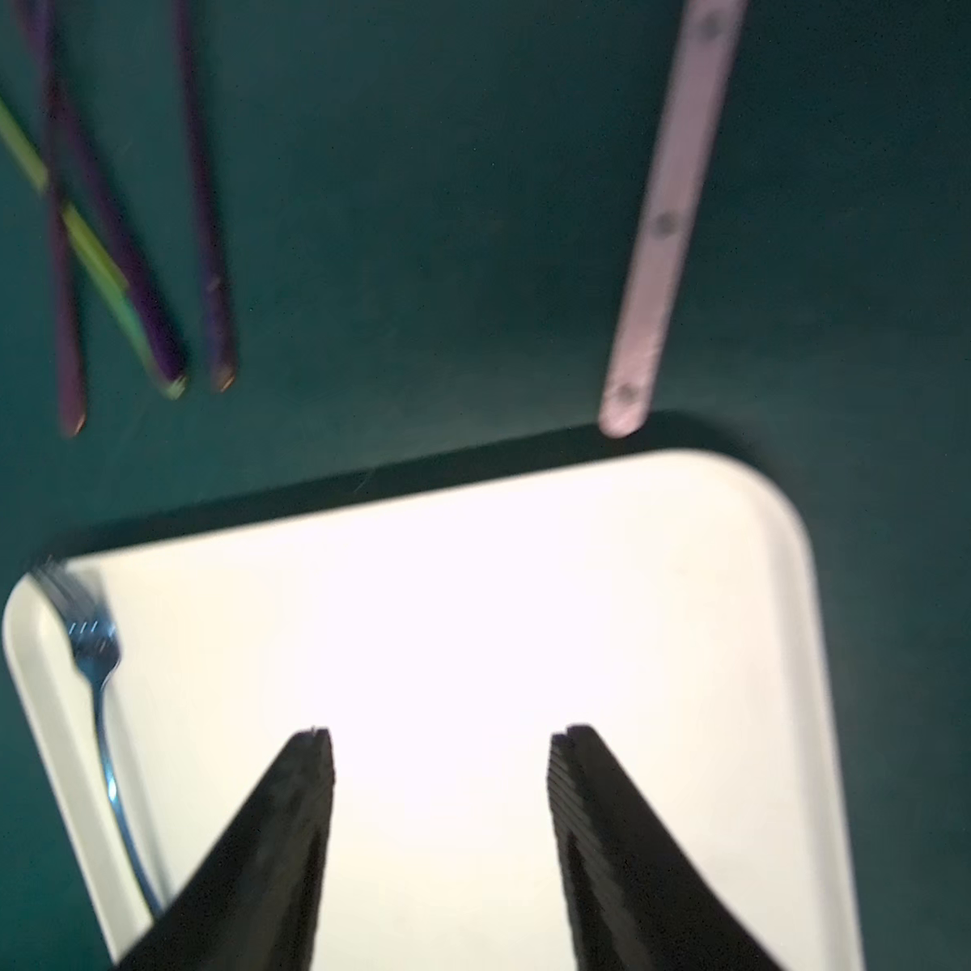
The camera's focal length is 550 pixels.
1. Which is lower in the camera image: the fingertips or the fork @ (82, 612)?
the fingertips
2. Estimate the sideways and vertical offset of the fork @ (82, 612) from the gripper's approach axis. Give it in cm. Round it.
left: 15 centimetres, down: 6 centimetres
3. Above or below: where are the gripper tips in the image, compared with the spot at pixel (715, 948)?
above
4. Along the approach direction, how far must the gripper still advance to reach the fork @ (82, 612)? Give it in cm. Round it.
12 centimetres
